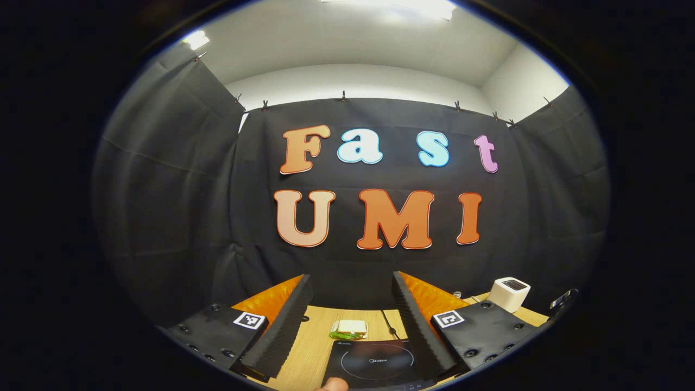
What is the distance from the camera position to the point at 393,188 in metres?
0.762

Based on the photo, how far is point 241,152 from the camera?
0.876m

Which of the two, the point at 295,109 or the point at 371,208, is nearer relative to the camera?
the point at 371,208

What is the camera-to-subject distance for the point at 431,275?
0.662 meters

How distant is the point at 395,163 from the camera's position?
78.8cm

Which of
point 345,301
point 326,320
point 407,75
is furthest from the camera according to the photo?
point 407,75

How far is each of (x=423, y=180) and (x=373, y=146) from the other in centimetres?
30.6

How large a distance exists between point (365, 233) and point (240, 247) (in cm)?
64.6

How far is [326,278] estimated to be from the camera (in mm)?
721

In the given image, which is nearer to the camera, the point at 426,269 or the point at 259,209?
the point at 426,269

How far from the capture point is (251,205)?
0.838m

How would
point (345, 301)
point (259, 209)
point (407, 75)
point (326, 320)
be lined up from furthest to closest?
point (407, 75) > point (259, 209) > point (345, 301) > point (326, 320)

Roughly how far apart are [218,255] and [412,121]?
1288mm

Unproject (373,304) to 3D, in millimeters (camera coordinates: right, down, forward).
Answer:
(128, 585, 675)

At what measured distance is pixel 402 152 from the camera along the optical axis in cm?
79.6

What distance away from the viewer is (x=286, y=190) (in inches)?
32.69

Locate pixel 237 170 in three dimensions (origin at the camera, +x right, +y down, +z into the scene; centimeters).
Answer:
(-62.9, -17.3, 85.0)

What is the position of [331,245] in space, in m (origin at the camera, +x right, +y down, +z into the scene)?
(-0.068, 0.246, 0.746)

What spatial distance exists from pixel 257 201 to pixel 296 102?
759 millimetres

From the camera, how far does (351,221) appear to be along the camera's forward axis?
2.476ft

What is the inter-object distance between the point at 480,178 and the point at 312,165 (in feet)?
2.901

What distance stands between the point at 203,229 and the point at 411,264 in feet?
3.168

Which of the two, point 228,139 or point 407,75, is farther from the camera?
point 407,75
